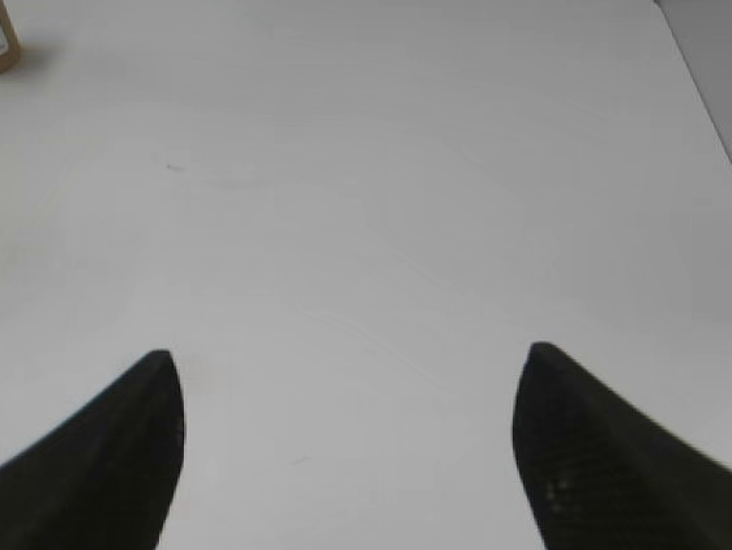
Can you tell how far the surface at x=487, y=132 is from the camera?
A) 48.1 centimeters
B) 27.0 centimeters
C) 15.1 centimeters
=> A
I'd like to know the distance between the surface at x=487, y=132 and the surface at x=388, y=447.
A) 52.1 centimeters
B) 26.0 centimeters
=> B
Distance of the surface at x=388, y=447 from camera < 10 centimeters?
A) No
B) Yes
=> A
